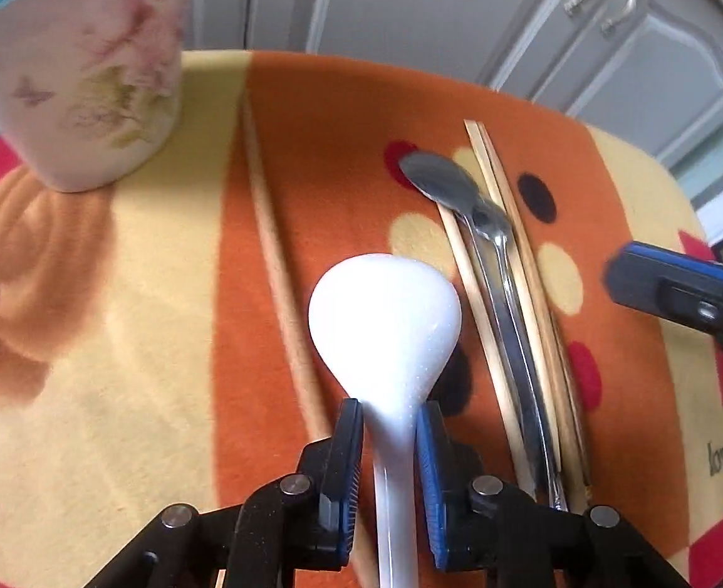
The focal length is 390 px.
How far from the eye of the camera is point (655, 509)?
0.466ft

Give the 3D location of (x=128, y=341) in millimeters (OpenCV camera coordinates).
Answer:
(-89, 16, 127)

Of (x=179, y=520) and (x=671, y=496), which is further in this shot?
(x=671, y=496)

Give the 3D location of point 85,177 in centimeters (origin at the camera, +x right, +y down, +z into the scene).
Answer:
(-12.7, -5.5, 13.9)

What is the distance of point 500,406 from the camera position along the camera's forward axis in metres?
0.148

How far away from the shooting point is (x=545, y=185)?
21.3 centimetres

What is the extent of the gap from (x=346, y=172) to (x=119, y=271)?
0.112 m

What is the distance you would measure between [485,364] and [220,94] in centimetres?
19.6

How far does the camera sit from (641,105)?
1.650 feet

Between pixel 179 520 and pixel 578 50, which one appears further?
pixel 578 50

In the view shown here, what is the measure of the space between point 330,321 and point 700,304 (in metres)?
0.124

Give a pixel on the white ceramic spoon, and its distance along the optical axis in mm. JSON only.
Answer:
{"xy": [387, 326], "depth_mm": 127}

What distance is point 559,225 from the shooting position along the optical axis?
202 mm

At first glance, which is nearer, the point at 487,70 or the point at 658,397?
the point at 658,397

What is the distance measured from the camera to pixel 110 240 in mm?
141

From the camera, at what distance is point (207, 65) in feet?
0.640

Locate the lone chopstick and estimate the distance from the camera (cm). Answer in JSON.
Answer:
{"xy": [280, 263], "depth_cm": 15.2}

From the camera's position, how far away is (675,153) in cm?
59.5

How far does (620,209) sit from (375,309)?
0.718 ft
